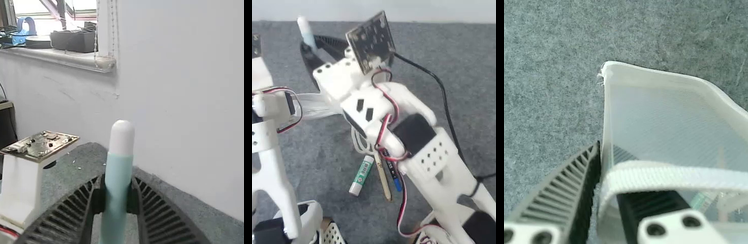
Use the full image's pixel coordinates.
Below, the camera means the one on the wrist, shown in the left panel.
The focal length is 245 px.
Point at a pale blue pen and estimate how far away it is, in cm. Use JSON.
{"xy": [119, 153], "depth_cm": 11.5}
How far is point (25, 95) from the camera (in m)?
1.049
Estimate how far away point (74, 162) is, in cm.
68.7
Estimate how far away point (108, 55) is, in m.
0.624
